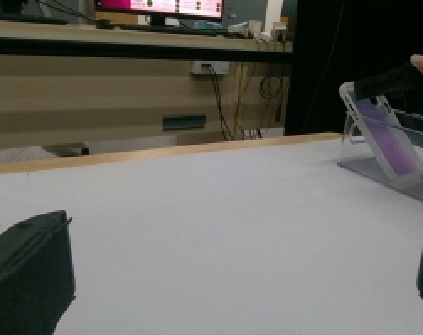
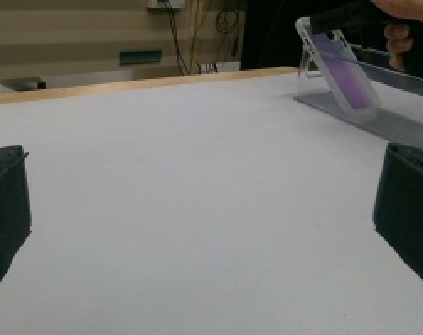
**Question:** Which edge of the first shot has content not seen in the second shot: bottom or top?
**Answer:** top

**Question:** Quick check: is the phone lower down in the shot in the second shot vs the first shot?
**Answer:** no

